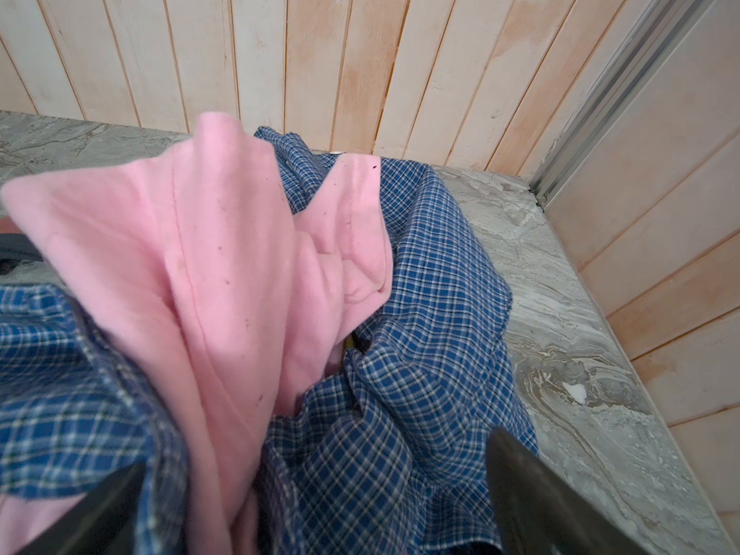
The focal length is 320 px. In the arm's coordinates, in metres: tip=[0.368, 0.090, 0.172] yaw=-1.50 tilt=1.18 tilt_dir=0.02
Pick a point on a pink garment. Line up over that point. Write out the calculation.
Pink garment: pixel (226, 288)
Where the gripper would land: (302, 507)
Offset right in the picture ≈ -0.034 m
Offset up in the picture ≈ 0.040 m
Picture right, in the arm's axes = (cos(yaw), sin(yaw)) = (cos(-1.50), sin(-1.50)) = (0.071, -0.997)
Picture up, in the arm's axes = (-sin(yaw), cos(yaw)) = (0.997, 0.071)
Move = offset right × picture right + offset up × picture up = -0.034 × (0.071, -0.997) + 0.040 × (0.997, 0.071) = (0.037, 0.037) m
Goal = tip + move = (0.368, 0.090) + (0.037, 0.037) = (0.405, 0.127) m
Distance to move = √(0.037² + 0.037²) = 0.052 m
Lined up already (within 0.02 m)? 0.052 ≥ 0.02, so no
